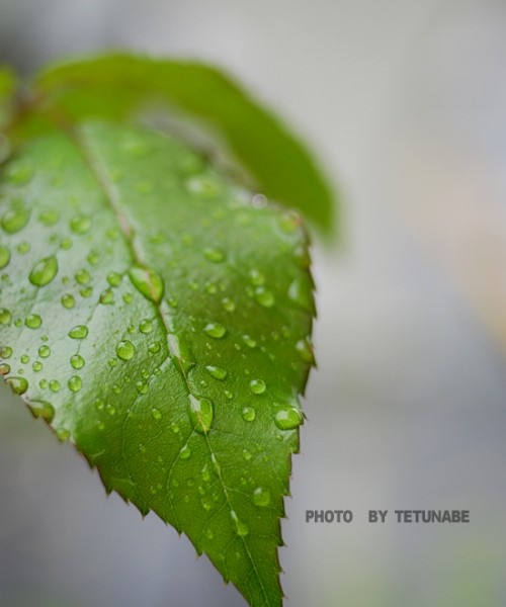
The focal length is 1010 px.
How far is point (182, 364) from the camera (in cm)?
9.5
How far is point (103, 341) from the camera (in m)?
0.10
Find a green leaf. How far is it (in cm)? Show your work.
Location: (191, 99)
Opposite edges: (49, 69), (328, 187)
Span in the image = √((328 - 49)² + (187 - 69)²) = 303 px
Actual span ≈ 4.1 cm
Depth = focal length × actual span / span in the image = 1010 × 4.1 / 303 = 13.7 cm
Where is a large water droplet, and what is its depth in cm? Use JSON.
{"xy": [147, 282], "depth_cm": 9.9}
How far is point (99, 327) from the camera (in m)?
0.10
